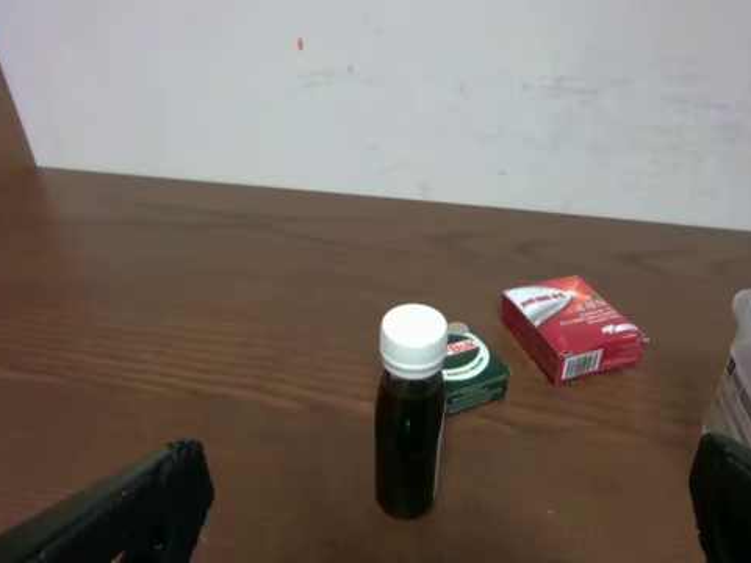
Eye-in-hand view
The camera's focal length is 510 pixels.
Operator: From which side should air be blown at the red box at pixel 576,335 to move it toward the photo's middle, right or left?
Robot: Right.
Operator: If the red box at pixel 576,335 had to be moved to sit on the centre marker, should it go left or right?
Robot: Left.
